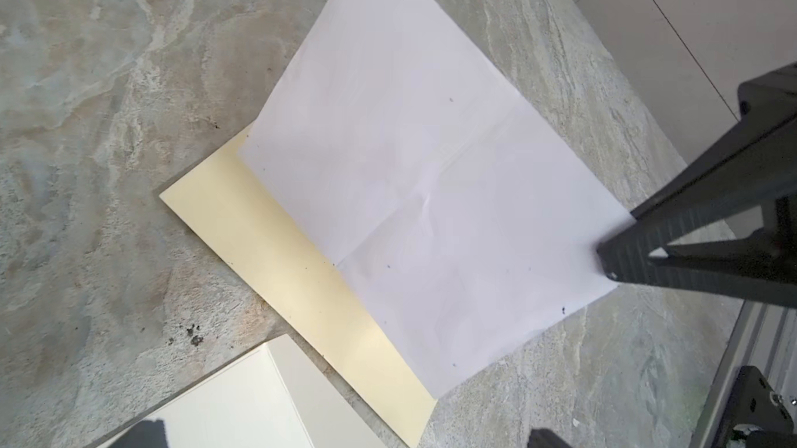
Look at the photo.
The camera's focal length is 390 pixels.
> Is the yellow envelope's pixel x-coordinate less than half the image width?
yes
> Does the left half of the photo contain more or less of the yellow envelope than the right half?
more
